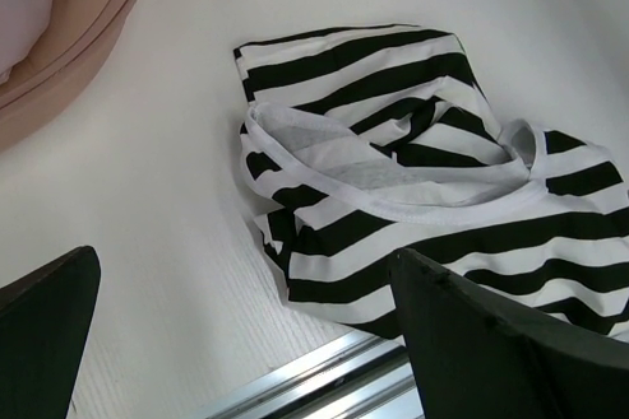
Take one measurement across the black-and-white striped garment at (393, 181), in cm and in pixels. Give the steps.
Physical span ~ 28.9 cm
Opposite edges: (249, 183), (620, 178)
Span in pixels = sqrt((620 - 249)**2 + (183 - 178)**2) = 371 px
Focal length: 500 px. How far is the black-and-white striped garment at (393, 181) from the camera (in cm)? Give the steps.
Depth = focal length * physical span / span in pixels = 500 * 28.9 / 371 = 38.9 cm
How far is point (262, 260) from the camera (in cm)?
37.7
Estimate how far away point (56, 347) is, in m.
0.12
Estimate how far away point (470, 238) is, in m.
0.34
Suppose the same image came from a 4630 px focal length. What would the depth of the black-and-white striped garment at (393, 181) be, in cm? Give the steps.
Depth = focal length * physical span / span in pixels = 4630 * 28.9 / 371 = 360.7 cm
